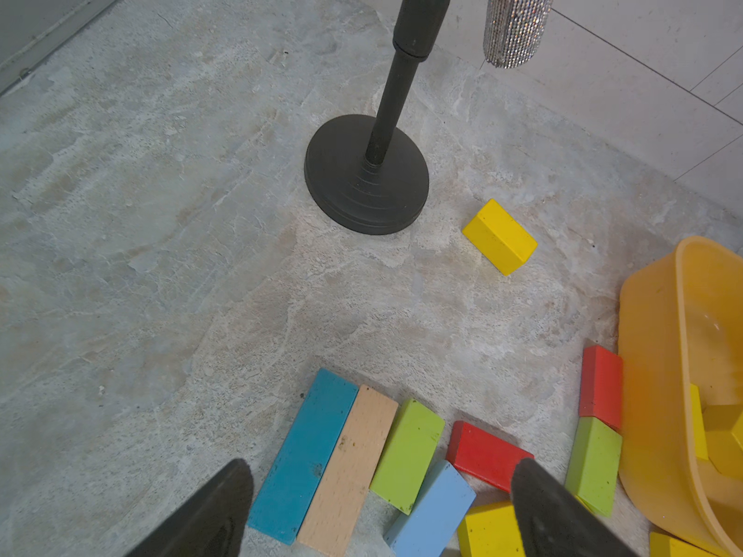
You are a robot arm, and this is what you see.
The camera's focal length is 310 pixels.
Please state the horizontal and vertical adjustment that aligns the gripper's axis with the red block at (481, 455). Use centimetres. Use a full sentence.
Aligning the claw with the red block at (481, 455) in the gripper frame takes 6.6 cm to the right and 10.0 cm down.

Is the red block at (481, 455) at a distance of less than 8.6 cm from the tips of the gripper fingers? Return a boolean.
False

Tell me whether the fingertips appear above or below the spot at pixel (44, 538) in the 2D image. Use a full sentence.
In the 2D image, the fingertips are above the spot at pixel (44, 538).

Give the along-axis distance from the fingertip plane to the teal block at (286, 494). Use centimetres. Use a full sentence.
The axial distance from the jaws to the teal block at (286, 494) is 4.5 cm.

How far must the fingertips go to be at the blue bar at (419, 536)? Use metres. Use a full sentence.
The blue bar at (419, 536) lies roughly 0.126 m from the fingertips.

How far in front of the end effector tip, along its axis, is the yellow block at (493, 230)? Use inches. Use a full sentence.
Depth-wise, along the approach, the yellow block at (493, 230) lies in front of the fingers by 7.6 in.

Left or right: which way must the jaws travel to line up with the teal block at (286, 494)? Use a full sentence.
To center on the teal block at (286, 494), the arm must translate left.

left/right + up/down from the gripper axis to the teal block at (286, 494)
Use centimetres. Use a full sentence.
The in-plane displacement from the gripper axis to the teal block at (286, 494) amounts to 5.5 cm to the left and 8.5 cm down.

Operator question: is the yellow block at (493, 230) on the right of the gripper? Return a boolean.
True

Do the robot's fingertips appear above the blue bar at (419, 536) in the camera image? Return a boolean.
True.

